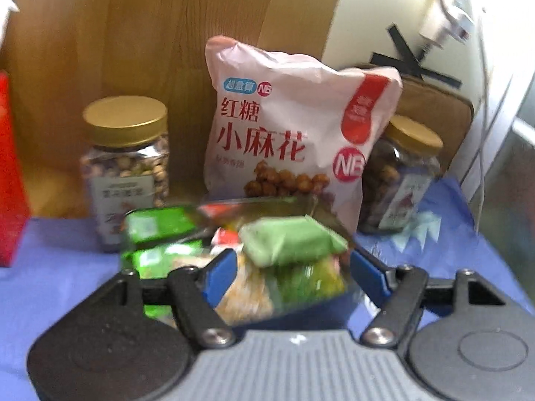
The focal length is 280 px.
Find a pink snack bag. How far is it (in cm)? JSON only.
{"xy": [296, 124], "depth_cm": 29.0}
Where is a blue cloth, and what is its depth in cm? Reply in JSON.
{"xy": [73, 270], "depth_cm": 21.8}
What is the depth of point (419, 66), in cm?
38.3
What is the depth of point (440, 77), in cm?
41.1
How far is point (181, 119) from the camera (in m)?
0.307
